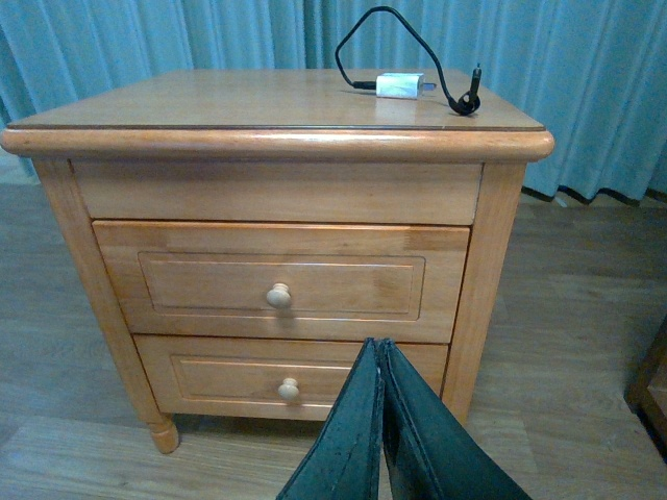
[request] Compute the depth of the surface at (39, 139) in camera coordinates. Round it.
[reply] roughly 14 in
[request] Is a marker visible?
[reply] no
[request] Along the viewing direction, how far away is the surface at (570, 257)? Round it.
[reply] roughly 42 in
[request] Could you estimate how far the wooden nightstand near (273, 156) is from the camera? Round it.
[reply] roughly 14 in
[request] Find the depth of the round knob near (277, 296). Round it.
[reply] roughly 16 in
